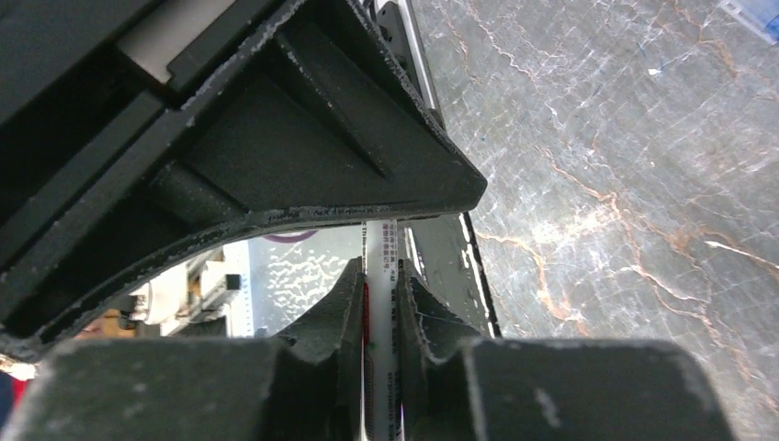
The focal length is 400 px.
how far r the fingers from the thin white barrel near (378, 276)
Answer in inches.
1.1 inches.

